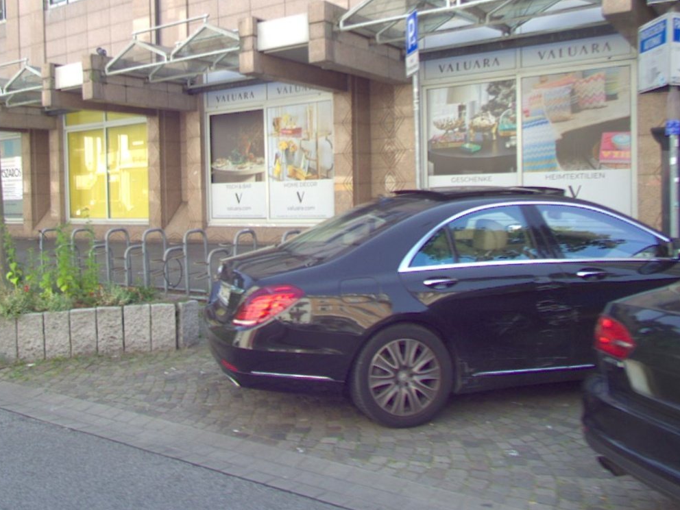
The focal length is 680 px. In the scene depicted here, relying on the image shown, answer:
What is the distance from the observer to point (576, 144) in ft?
39.9

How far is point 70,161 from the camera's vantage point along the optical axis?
61.8 feet

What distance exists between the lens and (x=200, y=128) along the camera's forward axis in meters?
15.8

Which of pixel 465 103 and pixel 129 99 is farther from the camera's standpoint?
pixel 129 99

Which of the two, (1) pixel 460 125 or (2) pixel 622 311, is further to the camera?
(1) pixel 460 125

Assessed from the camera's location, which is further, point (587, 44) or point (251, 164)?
point (251, 164)

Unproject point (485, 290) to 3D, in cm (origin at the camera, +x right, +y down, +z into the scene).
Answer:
(94, 22, 480)

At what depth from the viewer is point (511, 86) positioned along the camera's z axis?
12.6 meters

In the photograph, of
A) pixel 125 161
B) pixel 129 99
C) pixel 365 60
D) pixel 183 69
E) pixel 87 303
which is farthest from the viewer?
pixel 125 161

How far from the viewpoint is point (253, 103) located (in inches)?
596

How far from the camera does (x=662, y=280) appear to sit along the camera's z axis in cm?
329

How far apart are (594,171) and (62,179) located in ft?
45.0

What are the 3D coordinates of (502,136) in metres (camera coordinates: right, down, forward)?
(2.84, -2.06, 12.73)

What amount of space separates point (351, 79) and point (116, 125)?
712 centimetres

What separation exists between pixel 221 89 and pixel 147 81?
5.70 ft

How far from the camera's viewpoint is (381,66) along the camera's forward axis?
12.1 metres

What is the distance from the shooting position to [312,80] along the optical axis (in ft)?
41.6

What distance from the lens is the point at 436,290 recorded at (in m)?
4.65

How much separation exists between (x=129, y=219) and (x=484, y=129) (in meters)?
9.98

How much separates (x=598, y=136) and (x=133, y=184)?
11.5 metres

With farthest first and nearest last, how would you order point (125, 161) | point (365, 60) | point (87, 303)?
point (125, 161) > point (365, 60) > point (87, 303)

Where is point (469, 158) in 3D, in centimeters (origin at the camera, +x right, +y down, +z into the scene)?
(234, -174, 1311)

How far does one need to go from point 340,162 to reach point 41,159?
34.5 ft
